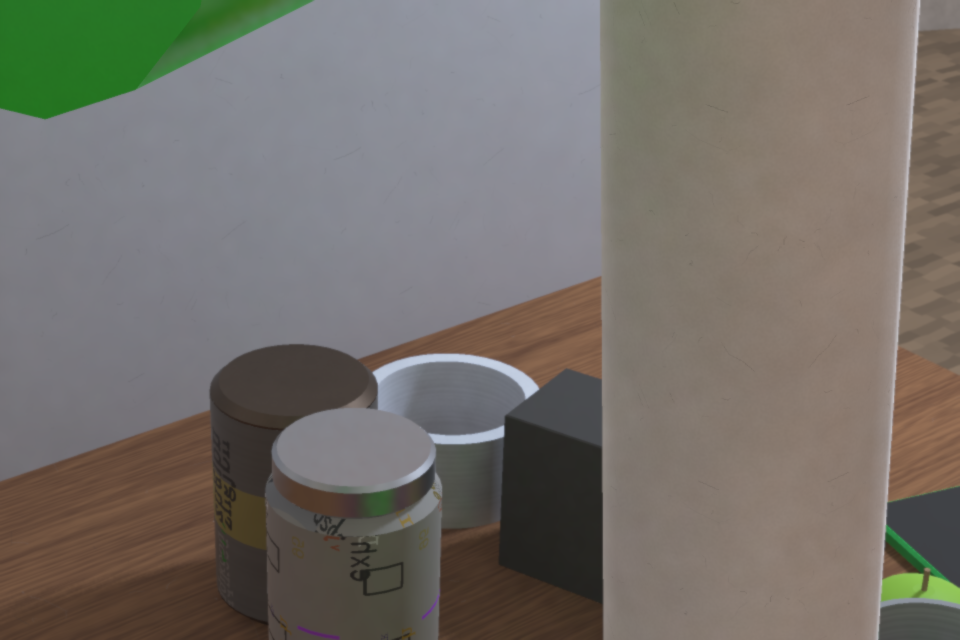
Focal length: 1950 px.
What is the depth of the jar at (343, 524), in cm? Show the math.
Physical size: about 7.0 cm
Edge pixels: (266, 524), (440, 524)
Size in the image = 440 - 266 = 174 px
Depth = focal length * physical size / size in the image = 1950 * 7.0 / 174 = 78.4 cm
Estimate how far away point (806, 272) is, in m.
0.493
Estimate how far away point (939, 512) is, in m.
0.966
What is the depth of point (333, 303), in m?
1.081
